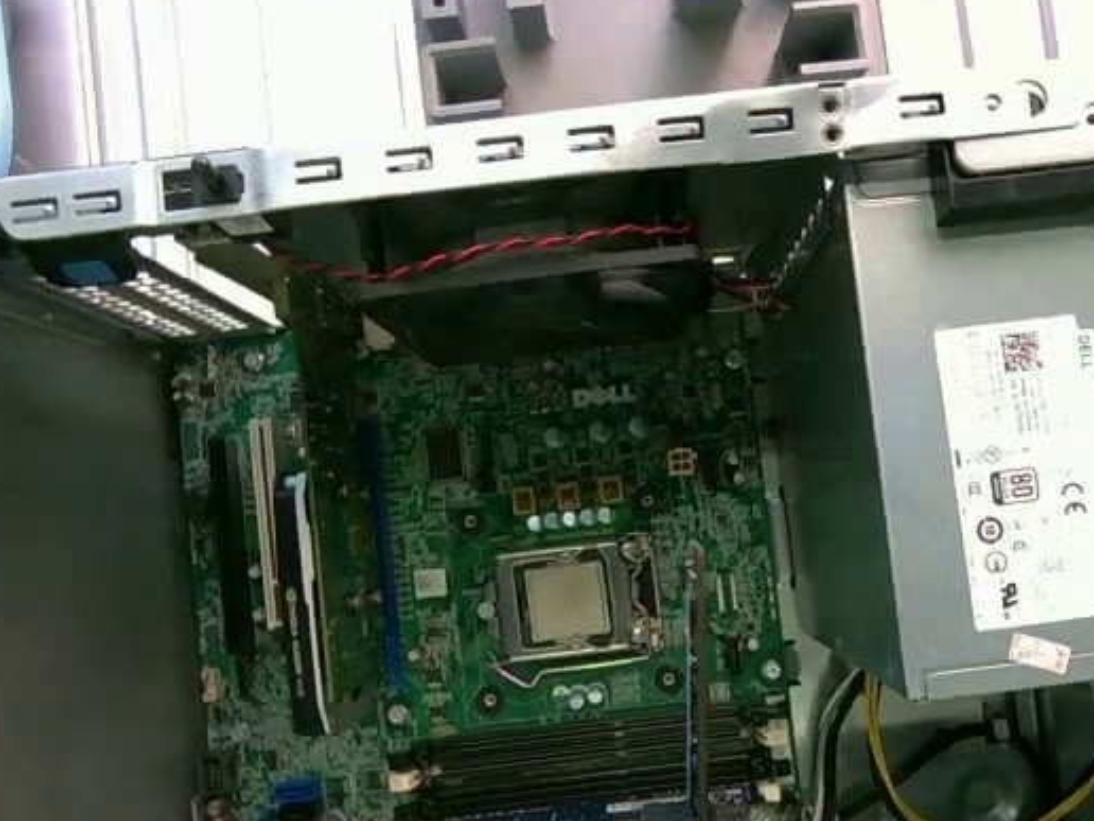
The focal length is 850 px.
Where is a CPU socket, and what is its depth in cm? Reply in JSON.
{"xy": [571, 599], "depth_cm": 34.7}
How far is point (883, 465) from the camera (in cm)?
21.5
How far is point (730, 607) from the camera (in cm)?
35.3
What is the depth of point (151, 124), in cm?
37.9
